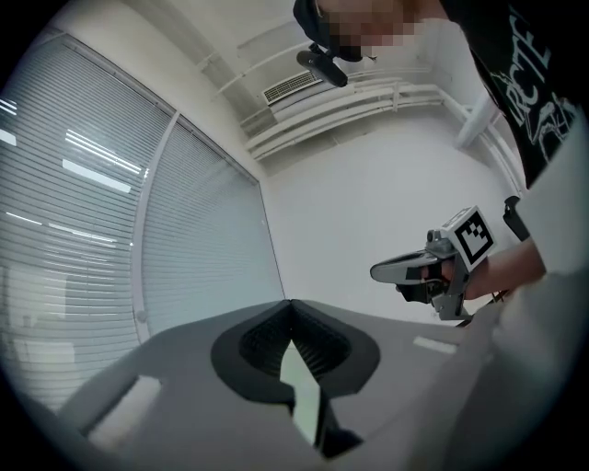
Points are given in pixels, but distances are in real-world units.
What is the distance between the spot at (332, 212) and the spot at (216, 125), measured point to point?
It comes to 148.9 centimeters.

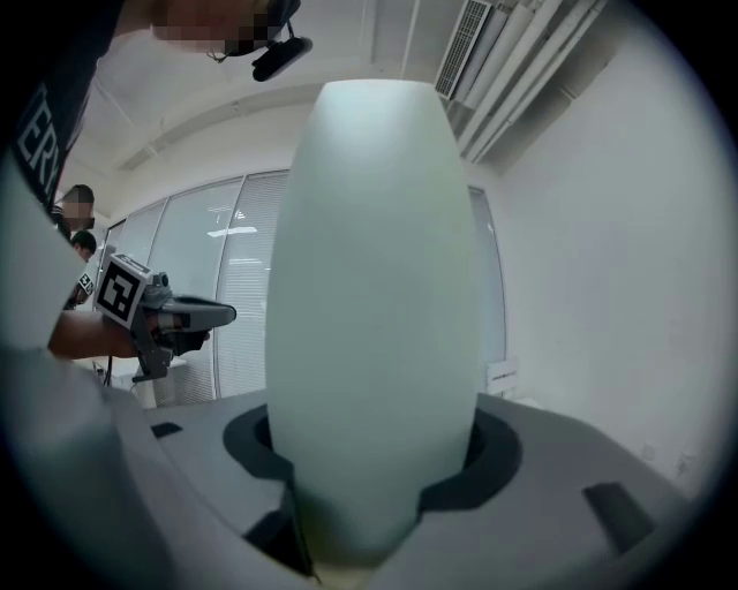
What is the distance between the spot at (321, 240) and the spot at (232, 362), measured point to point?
It comes to 132.0 centimeters.

